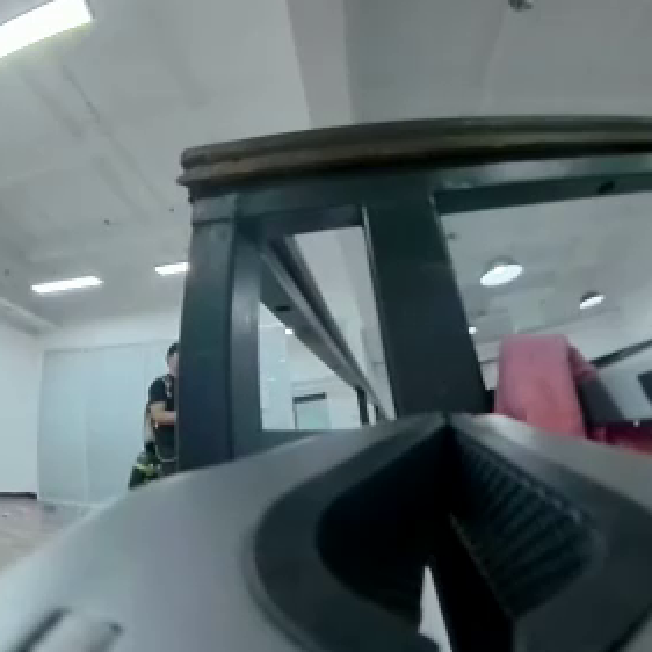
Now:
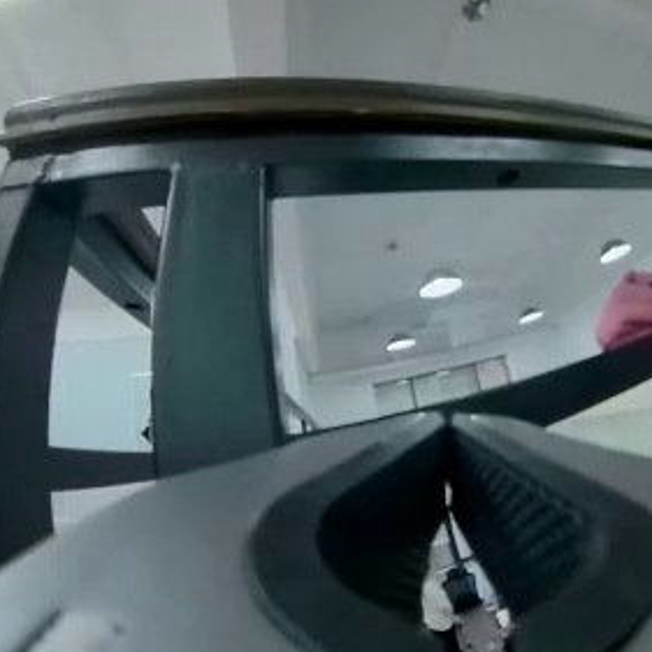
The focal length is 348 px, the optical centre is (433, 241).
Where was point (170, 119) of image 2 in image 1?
[340, 160]
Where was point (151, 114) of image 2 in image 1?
[324, 156]
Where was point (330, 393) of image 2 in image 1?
hidden
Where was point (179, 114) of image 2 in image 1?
[348, 156]
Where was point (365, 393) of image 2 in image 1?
hidden
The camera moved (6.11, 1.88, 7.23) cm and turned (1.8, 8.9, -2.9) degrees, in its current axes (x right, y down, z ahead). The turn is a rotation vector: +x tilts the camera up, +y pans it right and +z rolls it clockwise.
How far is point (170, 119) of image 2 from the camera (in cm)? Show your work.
In image 1: (340, 160)
Lens distortion: too large to triangulate
Depth by eye ≈ 19.8 cm
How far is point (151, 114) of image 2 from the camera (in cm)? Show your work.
In image 1: (324, 156)
Lens distortion: too large to triangulate
Depth by eye ≈ 19.3 cm
